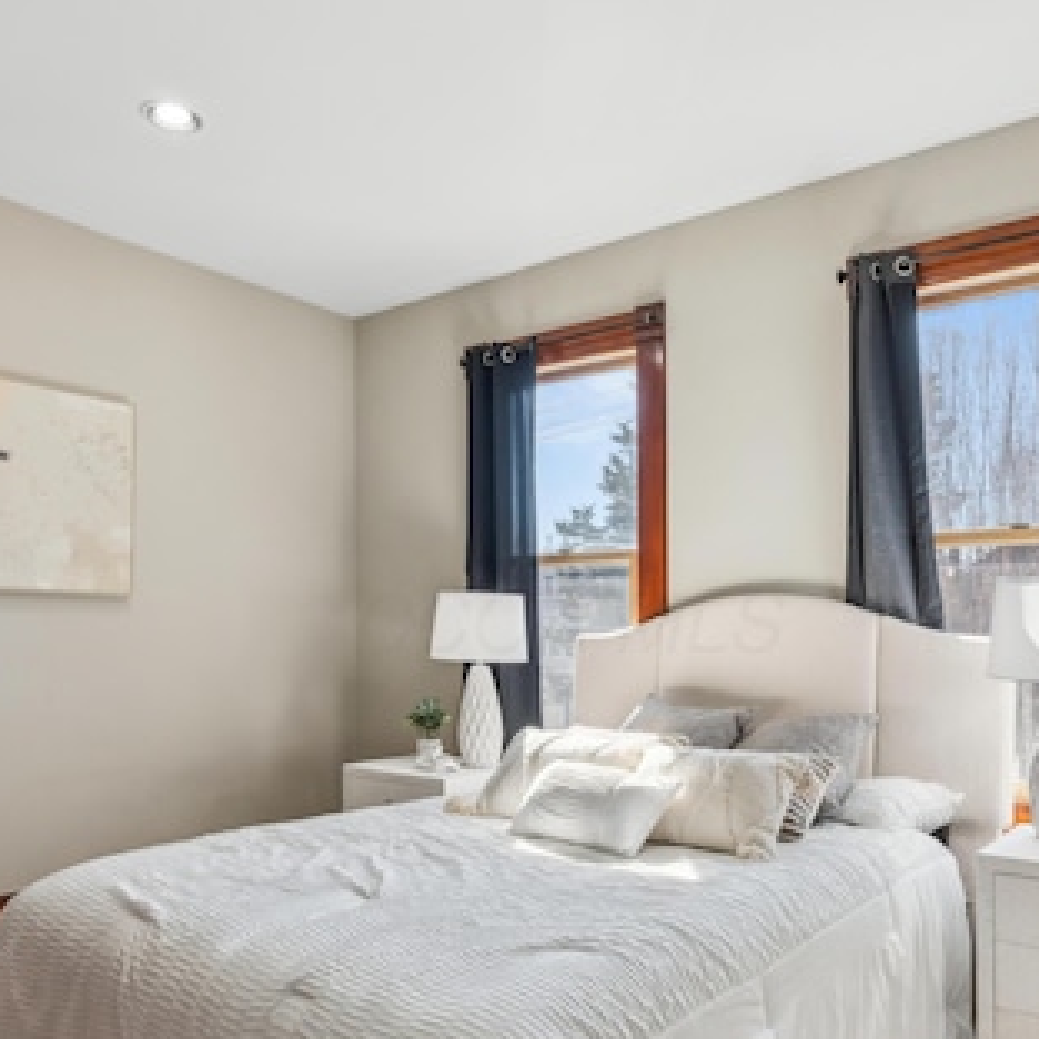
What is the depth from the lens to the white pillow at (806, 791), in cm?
247.1
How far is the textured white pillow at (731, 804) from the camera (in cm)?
238.9
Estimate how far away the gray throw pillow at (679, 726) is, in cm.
303.3
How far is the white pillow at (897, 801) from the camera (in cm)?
262.5
